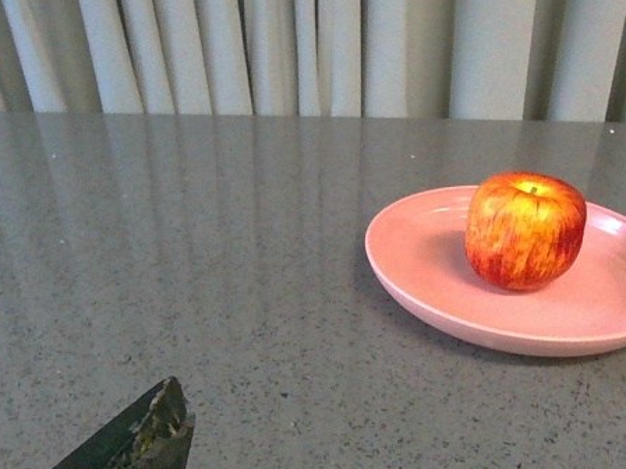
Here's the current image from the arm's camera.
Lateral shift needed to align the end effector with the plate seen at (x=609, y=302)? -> Right 0.144 meters.
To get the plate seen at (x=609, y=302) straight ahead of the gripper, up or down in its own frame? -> Down.
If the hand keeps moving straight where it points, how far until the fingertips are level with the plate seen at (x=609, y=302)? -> 0.204 meters.
